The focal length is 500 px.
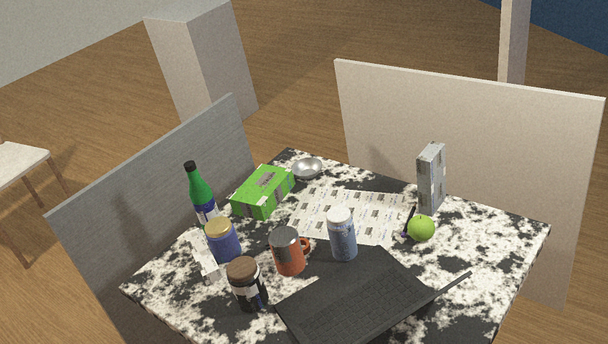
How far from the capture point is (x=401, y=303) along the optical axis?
3.578 ft

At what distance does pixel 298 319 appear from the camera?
43.57 inches

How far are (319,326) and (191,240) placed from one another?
0.458 meters

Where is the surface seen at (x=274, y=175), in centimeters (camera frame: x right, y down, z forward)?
(-8.9, 1.2, 148.4)

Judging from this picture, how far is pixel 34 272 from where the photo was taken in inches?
98.76

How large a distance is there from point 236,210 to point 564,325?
1.242 metres

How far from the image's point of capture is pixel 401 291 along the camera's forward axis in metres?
1.117

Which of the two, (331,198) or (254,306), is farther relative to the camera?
(331,198)

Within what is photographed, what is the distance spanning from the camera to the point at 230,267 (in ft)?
3.672

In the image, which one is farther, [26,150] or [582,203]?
[26,150]

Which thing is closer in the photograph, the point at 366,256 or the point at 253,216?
the point at 366,256

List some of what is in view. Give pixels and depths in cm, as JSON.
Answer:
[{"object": "jar", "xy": [222, 239], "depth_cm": 125.4}, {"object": "bottle", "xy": [201, 195], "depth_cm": 132.5}]

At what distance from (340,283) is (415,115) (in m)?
0.777

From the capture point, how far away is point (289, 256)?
3.883ft

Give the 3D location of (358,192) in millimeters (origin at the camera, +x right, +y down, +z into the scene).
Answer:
(157, 59, 1444)

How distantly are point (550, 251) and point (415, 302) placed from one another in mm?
842

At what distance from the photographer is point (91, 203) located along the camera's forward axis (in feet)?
4.689

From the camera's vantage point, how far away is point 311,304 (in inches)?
44.58
